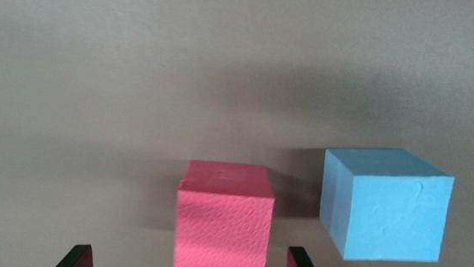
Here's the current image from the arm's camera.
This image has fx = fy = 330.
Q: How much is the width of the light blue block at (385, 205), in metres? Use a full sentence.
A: A grasp on the light blue block at (385, 205) requires a jaw opening of about 0.085 metres.
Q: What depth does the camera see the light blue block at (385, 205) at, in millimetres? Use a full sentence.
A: The distance from the camera to the light blue block at (385, 205) is 205 millimetres.
